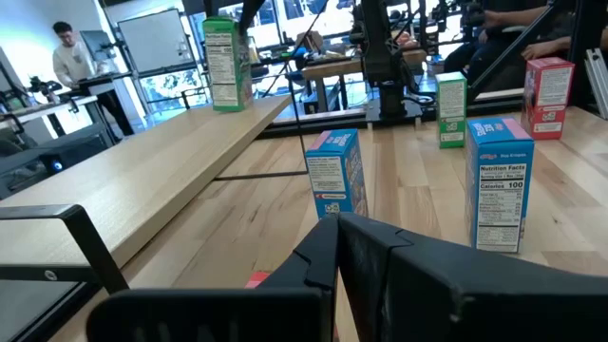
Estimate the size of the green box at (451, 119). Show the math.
True span ≈ 12.8 cm
Endpoints: (451, 72), (451, 146)
Span in pixels = 146 - 72 = 74 px
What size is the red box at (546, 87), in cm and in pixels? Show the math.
True span ≈ 13.0 cm
Endpoints: (538, 138), (552, 57)
Span in pixels = √((552 - 538)² + (138 - 57)²) = 82 px
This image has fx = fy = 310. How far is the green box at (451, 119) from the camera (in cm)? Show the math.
Distance = focal length · true span / span in pixels = 310 · 12.8 / 74 = 53.6 cm
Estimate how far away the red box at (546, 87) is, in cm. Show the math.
Distance = focal length · true span / span in pixels = 310 · 13.0 / 82 = 49.1 cm
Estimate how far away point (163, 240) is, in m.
0.461
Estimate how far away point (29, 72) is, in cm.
331.2
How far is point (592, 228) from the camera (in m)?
0.318
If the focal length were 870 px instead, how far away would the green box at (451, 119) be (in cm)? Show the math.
Distance = focal length · true span / span in pixels = 870 · 12.8 / 74 = 150.5 cm
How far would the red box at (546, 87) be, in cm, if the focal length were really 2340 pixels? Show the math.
Distance = focal length · true span / span in pixels = 2340 · 13.0 / 82 = 371.0 cm
